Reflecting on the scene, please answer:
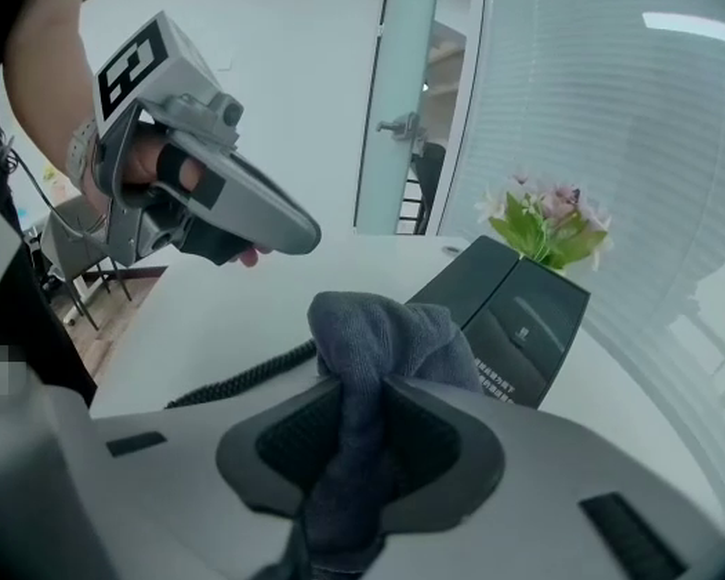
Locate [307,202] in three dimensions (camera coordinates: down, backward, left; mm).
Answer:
(-611, -1352, 389)

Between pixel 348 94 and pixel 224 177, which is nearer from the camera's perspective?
pixel 224 177

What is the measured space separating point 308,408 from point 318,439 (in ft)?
0.074

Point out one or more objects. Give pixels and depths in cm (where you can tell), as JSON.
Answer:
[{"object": "cord", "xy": [240, 380]}, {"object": "phone", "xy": [515, 308], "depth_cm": 14.1}, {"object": "cloth", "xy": [379, 329], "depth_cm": 11.3}]

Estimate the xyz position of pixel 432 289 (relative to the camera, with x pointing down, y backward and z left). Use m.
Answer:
(0.000, -0.170, -0.059)

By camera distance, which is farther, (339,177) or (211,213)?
(339,177)

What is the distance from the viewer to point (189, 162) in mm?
80

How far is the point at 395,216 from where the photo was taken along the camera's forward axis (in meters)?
0.611

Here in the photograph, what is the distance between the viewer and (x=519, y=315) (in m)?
0.137

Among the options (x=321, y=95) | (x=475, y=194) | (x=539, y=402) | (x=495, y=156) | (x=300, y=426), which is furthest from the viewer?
(x=321, y=95)

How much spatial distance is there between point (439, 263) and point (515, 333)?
243 mm

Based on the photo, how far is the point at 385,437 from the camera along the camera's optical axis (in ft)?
0.342

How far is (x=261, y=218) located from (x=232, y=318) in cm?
14.4

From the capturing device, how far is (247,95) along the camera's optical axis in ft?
2.730

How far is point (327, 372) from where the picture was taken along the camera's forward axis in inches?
4.37

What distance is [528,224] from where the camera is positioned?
23.6 centimetres

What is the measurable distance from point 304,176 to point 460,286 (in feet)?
4.554

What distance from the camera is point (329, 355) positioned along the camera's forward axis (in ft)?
0.359
